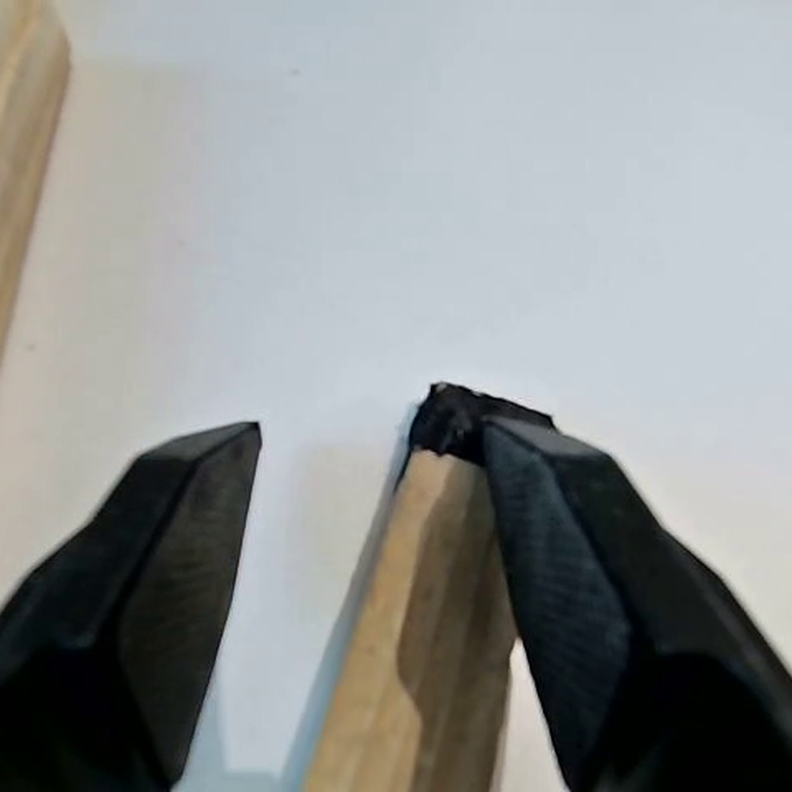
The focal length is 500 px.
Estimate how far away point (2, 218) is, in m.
0.116
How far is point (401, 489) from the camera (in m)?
0.094
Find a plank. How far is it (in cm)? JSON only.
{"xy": [416, 713], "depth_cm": 8.3}
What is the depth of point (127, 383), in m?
0.117
